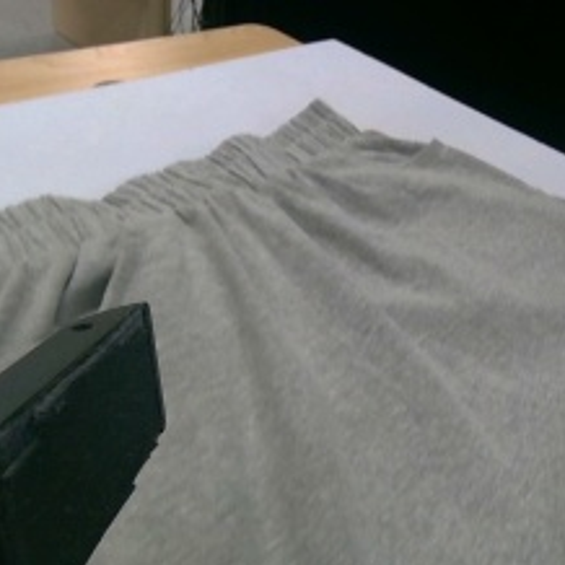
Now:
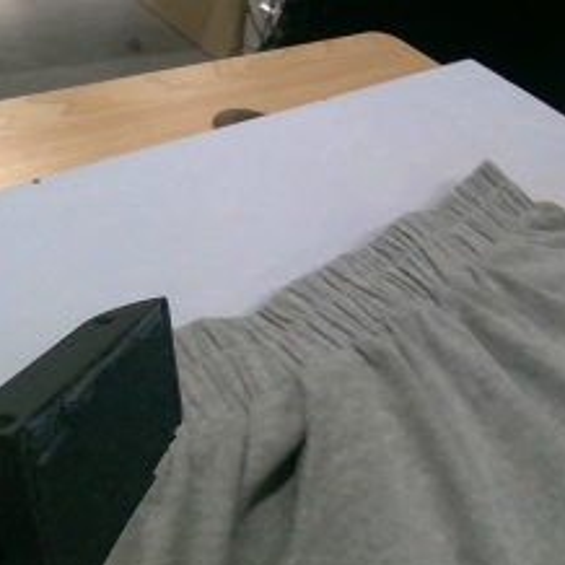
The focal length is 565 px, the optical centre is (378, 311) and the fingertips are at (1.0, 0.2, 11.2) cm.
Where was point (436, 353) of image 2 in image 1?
[246, 218]
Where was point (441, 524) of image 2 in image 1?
[228, 314]
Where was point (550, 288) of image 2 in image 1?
[359, 183]
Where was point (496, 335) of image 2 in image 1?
[301, 209]
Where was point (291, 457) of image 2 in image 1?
[109, 271]
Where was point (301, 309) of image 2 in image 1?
[137, 193]
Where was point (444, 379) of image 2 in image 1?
[252, 235]
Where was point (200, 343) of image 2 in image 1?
[46, 209]
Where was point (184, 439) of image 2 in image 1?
[22, 261]
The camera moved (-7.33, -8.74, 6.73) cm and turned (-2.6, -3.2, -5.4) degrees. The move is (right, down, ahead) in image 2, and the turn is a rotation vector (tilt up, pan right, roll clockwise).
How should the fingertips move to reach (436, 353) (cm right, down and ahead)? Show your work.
In image 1: (246, 218)
Lens distortion: small
Without the rotation = (246, 218) rotated by (2.6, 3.2, 5.4) degrees = (288, 182)
Disparity in y = 182 − 353 = -171 px
Pixels from centre = 182 − 311 = -129 px
Depth = (focal length × move down − pixels from centre × move ahead) ÷ disparity = (565 × (-8.74) − (-129) × 6.73) ÷ (-171) = (-4938.1 − (-868.17)) ÷ (-171) = -4069.93 ÷ (-171) = 23.8 cm
Right of the camera = (x − centre x) × depth ÷ focal length = (436 − 378) × 23.8 ÷ 565 = 2.4 cm
Down from the camera = (y − centre y) × depth ÷ focal length = (353 − 311) × 23.8 ÷ 565 = 1.8 cm
From the fingertips = (right, down, depth) − fingertips = (2.4, 1.8, 23.8) − (1.0, 0.2, 11.2) = (1.4, 1.6, 12.6) cm
Between the fingers? no
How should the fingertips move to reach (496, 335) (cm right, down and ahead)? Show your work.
In image 1: (301, 209)
Lens distortion: small
Without the rotation = (301, 209) rotated by (2.6, 3.2, 5.4) degrees = (343, 178)
Disparity in y = 178 − 335 = -157 px
Pixels from centre = 178 − 311 = -133 px
Depth = (focal length × move down − pixels from centre × move ahead) ÷ disparity = (565 × (-8.74) − (-133) × 6.73) ÷ (-157) = (-4938.1 − (-895.09)) ÷ (-157) = -4043.01 ÷ (-157) = 25.8 cm
Right of the camera = (x − centre x) × depth ÷ focal length = (496 − 378) × 25.8 ÷ 565 = 5.4 cm
Down from the camera = (y − centre y) × depth ÷ focal length = (335 − 311) × 25.8 ÷ 565 = 1.1 cm
From the fingertips = (right, down, depth) − fingertips = (5.4, 1.1, 25.8) − (1.0, 0.2, 11.2) = (4.4, 0.9, 14.6) cm
Between the fingers? no
